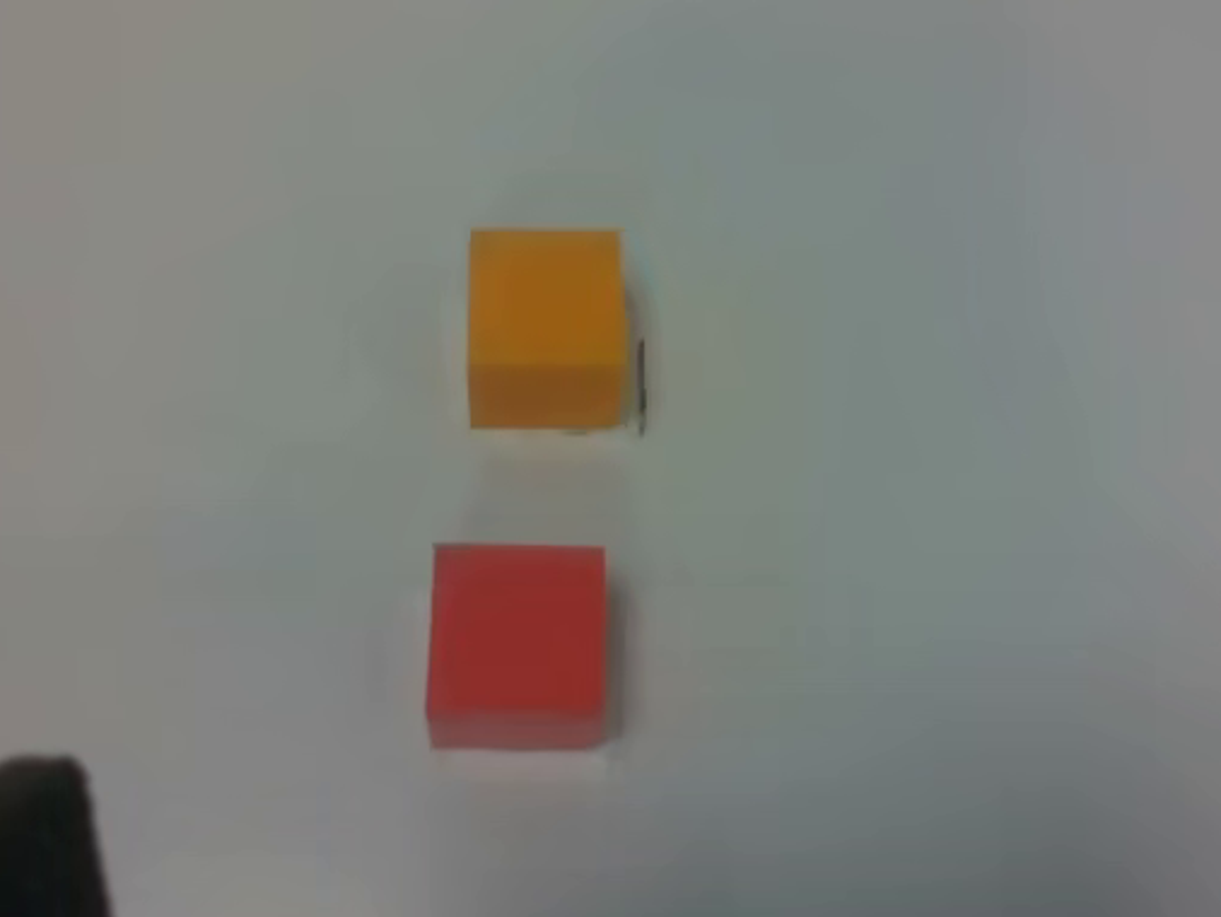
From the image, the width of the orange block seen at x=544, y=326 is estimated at 4.0 cm.
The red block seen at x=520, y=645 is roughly 4.1 cm across.
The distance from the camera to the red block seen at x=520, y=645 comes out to 32.9 cm.
